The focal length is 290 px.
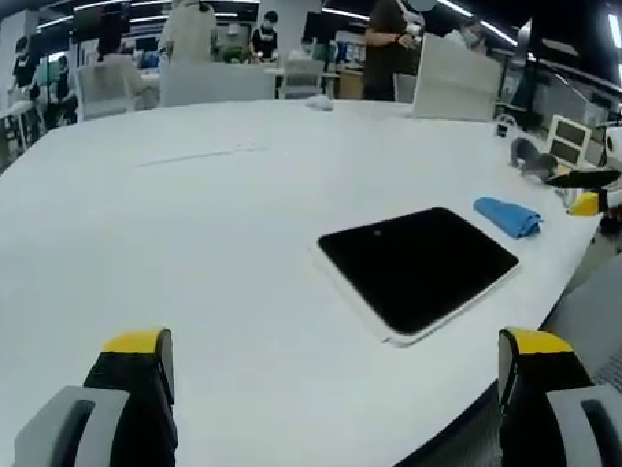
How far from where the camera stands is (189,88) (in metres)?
1.132

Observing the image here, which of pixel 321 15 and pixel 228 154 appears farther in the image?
pixel 321 15

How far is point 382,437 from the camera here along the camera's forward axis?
16.8cm

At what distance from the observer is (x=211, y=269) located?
31.7cm

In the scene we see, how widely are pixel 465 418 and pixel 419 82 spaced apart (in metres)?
1.329

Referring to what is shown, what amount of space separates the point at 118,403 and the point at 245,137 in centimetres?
79.1

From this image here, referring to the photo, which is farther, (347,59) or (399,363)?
(347,59)

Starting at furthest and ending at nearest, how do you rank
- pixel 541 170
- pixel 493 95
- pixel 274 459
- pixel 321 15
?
pixel 321 15, pixel 493 95, pixel 541 170, pixel 274 459

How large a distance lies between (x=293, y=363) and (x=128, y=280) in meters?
0.217

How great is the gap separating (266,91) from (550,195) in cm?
123.4

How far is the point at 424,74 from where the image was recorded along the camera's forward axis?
1.117 metres

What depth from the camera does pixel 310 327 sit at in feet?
0.842

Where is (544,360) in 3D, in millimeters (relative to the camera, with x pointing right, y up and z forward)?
(78, -45, 68)

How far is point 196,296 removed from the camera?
280 mm

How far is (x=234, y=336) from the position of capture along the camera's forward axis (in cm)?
24.4

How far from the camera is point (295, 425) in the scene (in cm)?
17.8

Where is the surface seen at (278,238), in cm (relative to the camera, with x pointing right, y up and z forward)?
(-4.1, -0.7, 37.3)

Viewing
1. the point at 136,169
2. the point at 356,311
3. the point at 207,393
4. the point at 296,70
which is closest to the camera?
the point at 207,393

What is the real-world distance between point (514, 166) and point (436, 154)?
30.0 centimetres

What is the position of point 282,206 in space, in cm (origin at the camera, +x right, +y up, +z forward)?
(-4.3, 4.2, 44.4)

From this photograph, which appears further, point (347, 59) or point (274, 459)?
point (347, 59)

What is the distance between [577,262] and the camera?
1.094 feet

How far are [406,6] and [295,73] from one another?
1.759 metres
